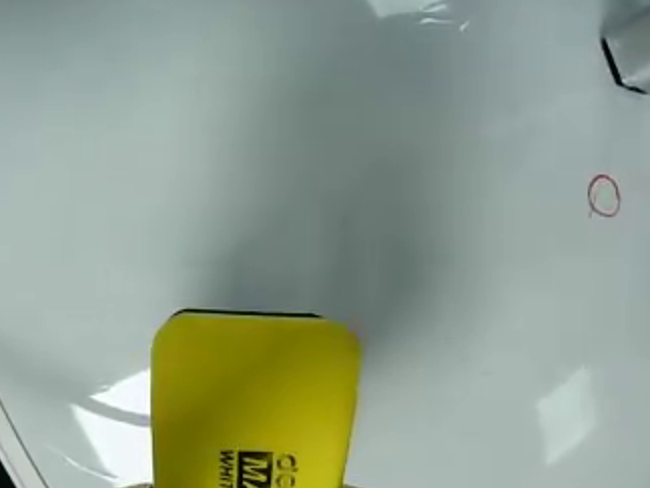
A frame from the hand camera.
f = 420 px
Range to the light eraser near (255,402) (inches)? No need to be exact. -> 3 inches
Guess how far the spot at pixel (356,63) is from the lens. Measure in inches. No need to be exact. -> 7 inches
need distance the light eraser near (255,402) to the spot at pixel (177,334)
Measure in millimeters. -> 22 millimeters
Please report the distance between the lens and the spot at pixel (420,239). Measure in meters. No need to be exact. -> 0.19 meters
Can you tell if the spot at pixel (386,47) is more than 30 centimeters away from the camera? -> Nope
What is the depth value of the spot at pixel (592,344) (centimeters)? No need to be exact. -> 21 centimeters
